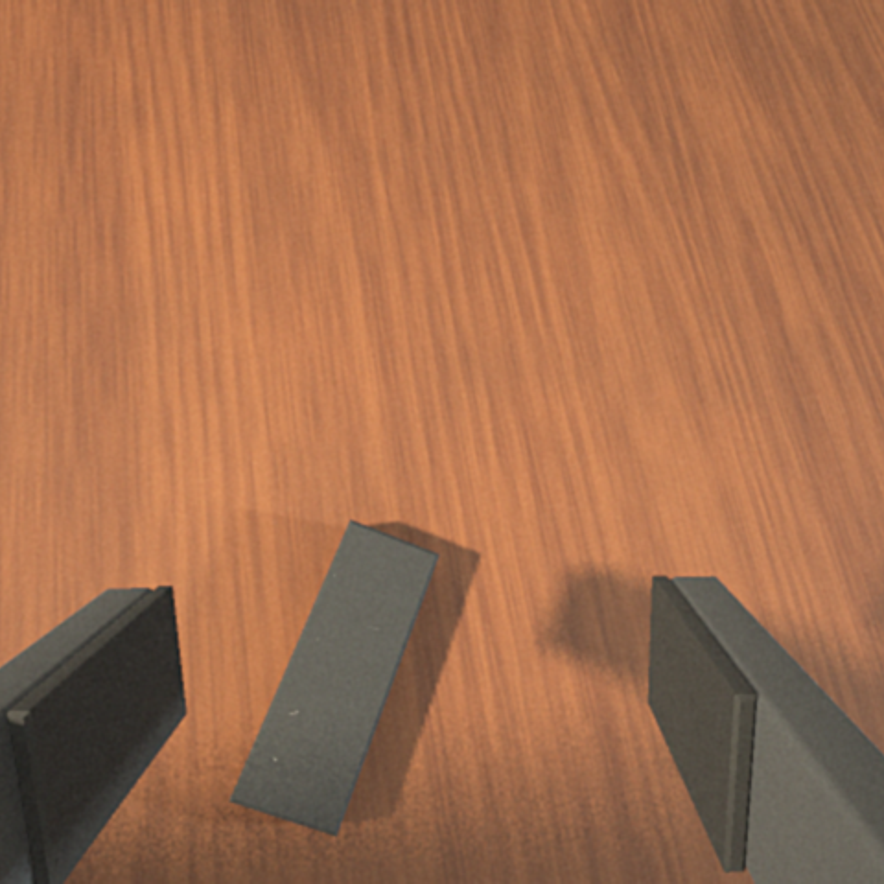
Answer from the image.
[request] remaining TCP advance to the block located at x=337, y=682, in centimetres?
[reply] ~6.2 centimetres
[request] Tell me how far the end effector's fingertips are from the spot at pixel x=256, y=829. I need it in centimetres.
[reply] ~10.7 centimetres
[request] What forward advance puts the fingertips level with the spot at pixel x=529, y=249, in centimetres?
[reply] ~16.1 centimetres
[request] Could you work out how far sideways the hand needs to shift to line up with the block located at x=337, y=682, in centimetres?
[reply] Left 2.7 centimetres
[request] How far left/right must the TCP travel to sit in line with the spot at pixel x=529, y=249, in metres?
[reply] Right 0.030 metres
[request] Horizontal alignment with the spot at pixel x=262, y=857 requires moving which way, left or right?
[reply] Left
